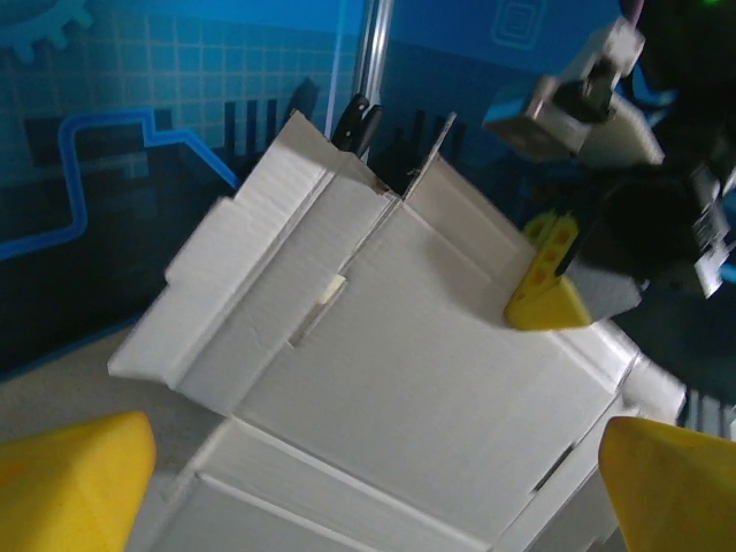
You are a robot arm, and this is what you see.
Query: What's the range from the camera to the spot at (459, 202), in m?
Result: Approx. 0.217 m
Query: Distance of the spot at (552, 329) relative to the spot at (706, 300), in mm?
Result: Approx. 621 mm
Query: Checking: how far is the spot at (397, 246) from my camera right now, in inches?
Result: Approx. 8.2 in
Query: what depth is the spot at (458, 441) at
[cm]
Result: Approx. 25.5 cm
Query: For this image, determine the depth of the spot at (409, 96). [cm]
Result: Approx. 85.7 cm
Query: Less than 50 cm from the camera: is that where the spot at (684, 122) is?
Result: Yes
